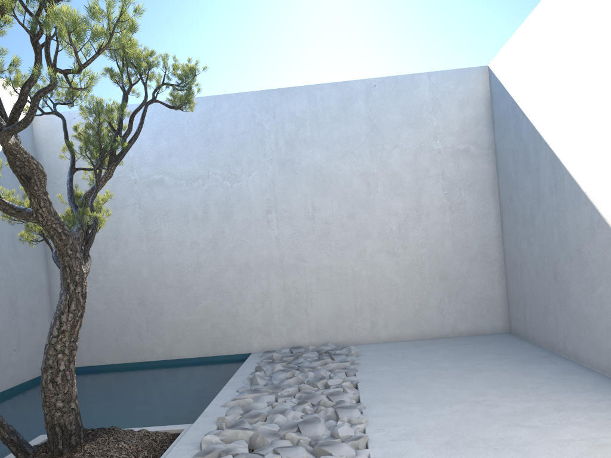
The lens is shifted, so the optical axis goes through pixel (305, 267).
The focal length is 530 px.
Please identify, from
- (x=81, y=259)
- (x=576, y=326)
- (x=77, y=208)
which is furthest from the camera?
(x=576, y=326)

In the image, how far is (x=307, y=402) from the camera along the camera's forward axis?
3.50 meters

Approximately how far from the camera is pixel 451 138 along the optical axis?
544 cm

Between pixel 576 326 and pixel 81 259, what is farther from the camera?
pixel 576 326

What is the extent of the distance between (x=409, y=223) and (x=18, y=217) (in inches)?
149

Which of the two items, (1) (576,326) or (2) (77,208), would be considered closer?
(2) (77,208)

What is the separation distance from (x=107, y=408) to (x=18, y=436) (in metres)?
1.30

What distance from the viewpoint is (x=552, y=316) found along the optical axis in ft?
14.2

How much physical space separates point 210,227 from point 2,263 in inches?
78.1

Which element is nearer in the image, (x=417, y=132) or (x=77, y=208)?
(x=77, y=208)

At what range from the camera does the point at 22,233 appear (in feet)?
12.0

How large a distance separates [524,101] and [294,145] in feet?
7.35

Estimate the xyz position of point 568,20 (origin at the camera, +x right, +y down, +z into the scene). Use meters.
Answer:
(1.80, -1.69, 3.62)

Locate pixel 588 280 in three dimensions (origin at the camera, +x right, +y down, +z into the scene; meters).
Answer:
(1.96, 0.09, 3.67)

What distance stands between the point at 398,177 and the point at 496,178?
1.00m

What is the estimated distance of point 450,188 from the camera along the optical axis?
5.45 metres

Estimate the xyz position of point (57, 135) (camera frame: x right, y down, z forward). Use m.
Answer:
(-2.66, -1.42, 5.67)

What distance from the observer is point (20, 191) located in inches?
211

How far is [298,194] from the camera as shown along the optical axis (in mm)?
5548

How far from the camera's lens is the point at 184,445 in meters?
2.90

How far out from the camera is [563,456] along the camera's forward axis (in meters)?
2.32

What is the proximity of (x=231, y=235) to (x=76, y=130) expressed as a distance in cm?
257

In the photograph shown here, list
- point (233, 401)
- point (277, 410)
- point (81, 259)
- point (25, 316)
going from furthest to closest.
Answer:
1. point (25, 316)
2. point (233, 401)
3. point (277, 410)
4. point (81, 259)
